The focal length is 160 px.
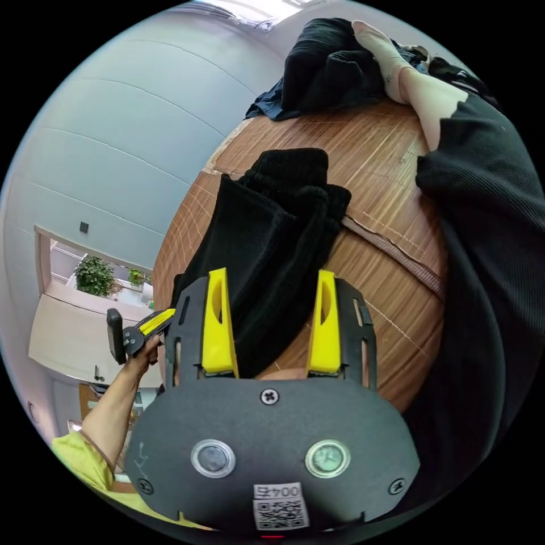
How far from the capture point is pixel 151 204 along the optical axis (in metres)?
1.15

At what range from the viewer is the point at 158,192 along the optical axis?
1.13 m

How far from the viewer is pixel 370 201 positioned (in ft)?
0.58

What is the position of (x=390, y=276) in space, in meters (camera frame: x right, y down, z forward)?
(0.128, -0.002, 0.150)

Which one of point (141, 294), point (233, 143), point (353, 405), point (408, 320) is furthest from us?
point (141, 294)

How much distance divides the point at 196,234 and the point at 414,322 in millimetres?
642

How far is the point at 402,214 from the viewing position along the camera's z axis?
0.487 ft

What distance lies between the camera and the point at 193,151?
1.08m

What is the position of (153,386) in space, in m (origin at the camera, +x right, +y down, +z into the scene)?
(-1.465, 1.307, 1.304)

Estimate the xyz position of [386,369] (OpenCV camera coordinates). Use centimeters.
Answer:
(11.9, 9.8, 12.9)

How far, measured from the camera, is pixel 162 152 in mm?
932

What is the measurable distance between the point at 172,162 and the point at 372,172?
5.367 ft

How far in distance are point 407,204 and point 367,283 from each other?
0.12 metres

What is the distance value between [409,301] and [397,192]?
0.14m

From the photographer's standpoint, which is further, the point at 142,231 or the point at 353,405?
the point at 142,231

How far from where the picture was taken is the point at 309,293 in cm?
19.8

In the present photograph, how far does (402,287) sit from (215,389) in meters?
0.19

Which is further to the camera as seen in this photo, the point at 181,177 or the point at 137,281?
the point at 137,281

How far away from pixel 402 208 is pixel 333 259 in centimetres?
11.5

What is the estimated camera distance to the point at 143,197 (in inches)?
42.34

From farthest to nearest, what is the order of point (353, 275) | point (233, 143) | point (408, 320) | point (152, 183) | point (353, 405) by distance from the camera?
point (152, 183) → point (233, 143) → point (353, 275) → point (408, 320) → point (353, 405)

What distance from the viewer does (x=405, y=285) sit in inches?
5.44
